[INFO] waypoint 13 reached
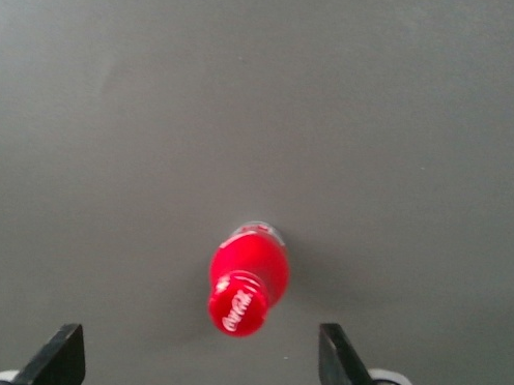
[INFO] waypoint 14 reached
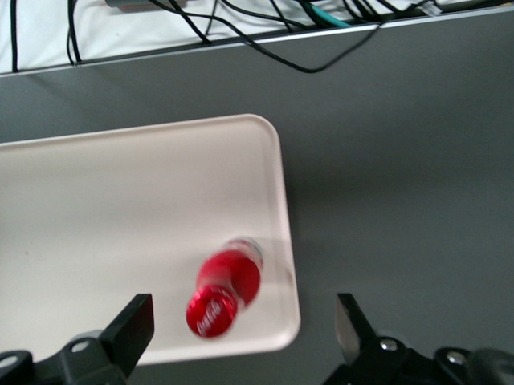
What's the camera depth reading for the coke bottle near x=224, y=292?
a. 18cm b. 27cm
a
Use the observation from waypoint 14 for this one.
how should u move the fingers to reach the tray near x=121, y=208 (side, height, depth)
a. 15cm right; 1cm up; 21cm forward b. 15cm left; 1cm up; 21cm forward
b
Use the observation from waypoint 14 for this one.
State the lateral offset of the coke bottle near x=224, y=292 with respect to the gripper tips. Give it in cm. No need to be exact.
1cm left
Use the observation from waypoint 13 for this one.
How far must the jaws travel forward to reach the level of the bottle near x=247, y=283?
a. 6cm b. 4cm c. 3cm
c
